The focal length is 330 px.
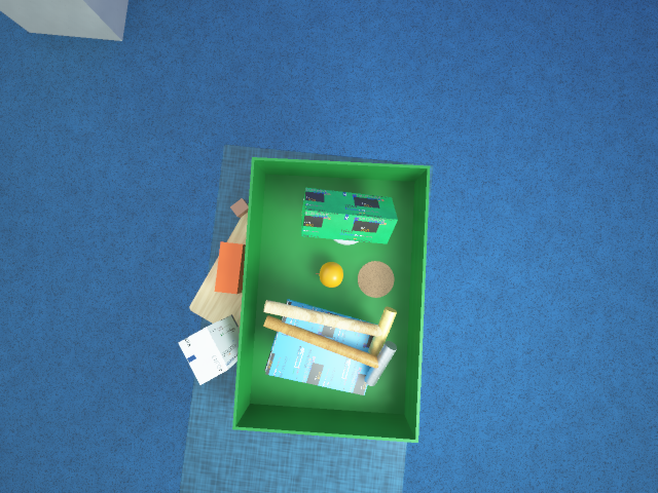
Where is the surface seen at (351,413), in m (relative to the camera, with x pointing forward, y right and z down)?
(0.801, 0.054, 0.410)

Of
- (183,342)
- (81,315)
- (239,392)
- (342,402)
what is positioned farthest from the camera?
(81,315)

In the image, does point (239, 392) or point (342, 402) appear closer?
point (239, 392)

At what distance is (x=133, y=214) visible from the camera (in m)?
1.64

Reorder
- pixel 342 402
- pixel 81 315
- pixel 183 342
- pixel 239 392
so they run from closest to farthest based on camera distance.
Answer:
pixel 183 342, pixel 239 392, pixel 342 402, pixel 81 315

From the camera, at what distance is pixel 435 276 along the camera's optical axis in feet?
5.21

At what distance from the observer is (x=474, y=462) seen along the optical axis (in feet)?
5.04

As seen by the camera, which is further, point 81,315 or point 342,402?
point 81,315

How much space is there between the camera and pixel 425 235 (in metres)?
0.72

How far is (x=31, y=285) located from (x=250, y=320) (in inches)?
61.25

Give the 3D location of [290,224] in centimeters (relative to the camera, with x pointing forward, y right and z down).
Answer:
(84.4, -10.0, -5.7)

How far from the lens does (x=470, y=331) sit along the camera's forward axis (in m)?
1.57

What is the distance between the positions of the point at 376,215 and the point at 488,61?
4.796 feet

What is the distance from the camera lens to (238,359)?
713mm

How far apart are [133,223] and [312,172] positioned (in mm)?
1257

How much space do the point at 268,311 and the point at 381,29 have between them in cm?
164.3

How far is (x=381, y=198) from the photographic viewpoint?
0.73 m

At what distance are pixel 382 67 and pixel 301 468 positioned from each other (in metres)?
1.72

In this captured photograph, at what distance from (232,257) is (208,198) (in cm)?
95.0

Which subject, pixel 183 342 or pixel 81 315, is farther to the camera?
pixel 81 315

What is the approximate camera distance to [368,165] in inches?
28.77

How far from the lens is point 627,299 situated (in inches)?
61.39

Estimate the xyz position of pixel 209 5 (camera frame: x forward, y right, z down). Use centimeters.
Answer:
(168.9, -62.0, -124.8)
